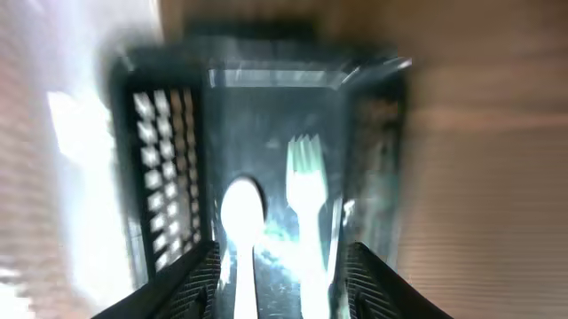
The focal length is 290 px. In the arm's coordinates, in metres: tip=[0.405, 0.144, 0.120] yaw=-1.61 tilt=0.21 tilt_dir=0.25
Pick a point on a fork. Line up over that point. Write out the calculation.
Fork: at (306, 182)
Spot straight below the gripper: (292, 166)
Offset right in the picture ≈ 0.012 m
Offset up in the picture ≈ -0.013 m
Picture right, in the arm's axes = (cos(yaw), sin(yaw)) = (cos(-1.61), sin(-1.61)) = (-0.039, -0.999)
Picture up, in the arm's axes = (-sin(yaw), cos(yaw)) = (0.999, -0.039)
Move = offset right × picture right + offset up × picture up = 0.012 × (-0.039, -0.999) + (-0.013) × (0.999, -0.039) = (-0.013, -0.011) m
Goal = tip + move = (0.405, 0.144) + (-0.013, -0.011) = (0.392, 0.133) m
Distance to move = √((-0.013)² + (-0.011)²) = 0.017 m
Already lined up (within 0.02 m)? 0.017 < 0.02, so yes
